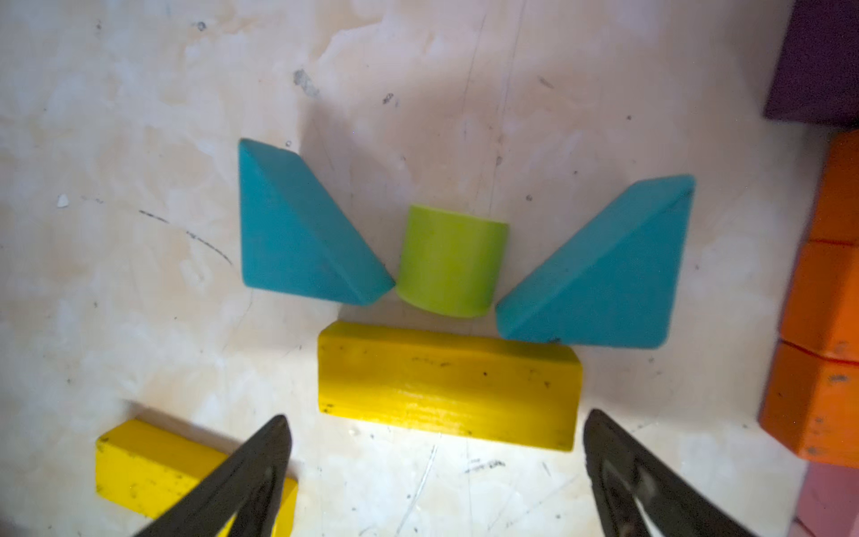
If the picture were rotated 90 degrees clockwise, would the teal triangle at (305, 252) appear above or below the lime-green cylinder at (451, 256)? above
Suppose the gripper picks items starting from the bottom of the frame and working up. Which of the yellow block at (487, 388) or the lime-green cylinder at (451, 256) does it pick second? the lime-green cylinder
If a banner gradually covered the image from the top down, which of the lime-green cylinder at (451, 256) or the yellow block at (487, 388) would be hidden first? the lime-green cylinder
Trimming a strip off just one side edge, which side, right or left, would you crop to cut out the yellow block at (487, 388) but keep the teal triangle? right
